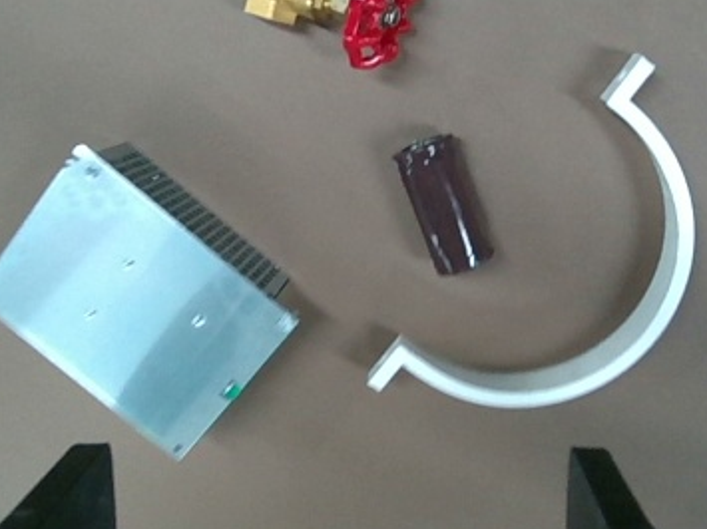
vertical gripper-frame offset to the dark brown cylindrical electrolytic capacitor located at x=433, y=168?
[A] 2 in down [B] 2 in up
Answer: [B] 2 in up
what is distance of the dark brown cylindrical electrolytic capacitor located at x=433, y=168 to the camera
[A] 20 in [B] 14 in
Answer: [B] 14 in
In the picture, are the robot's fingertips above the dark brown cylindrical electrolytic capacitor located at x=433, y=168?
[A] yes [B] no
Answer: [B] no
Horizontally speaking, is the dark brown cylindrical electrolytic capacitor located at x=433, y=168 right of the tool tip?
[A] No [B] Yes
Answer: [B] Yes
